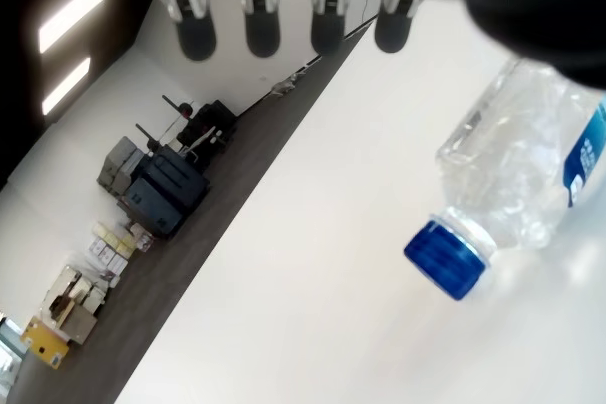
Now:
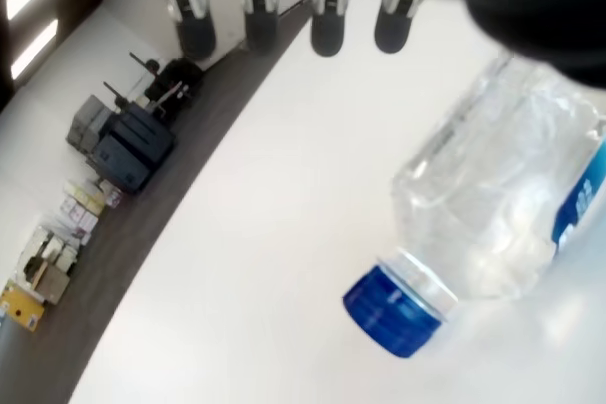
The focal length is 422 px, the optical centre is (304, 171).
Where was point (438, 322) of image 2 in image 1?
[483, 266]
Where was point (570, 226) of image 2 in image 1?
[578, 177]
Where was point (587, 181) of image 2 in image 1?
[587, 140]
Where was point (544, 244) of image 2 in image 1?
[559, 190]
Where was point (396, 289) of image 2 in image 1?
[450, 234]
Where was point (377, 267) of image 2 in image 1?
[432, 221]
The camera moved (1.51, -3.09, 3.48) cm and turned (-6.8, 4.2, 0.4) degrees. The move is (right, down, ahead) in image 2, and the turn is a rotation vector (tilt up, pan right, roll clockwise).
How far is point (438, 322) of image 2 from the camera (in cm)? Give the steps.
Same point in image 1: (483, 266)
Lens distortion: too large to triangulate
Depth ≈ 12.2 cm
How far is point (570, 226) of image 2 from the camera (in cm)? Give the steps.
Same point in image 1: (578, 177)
Lens distortion: too large to triangulate
Depth ≈ 10.5 cm
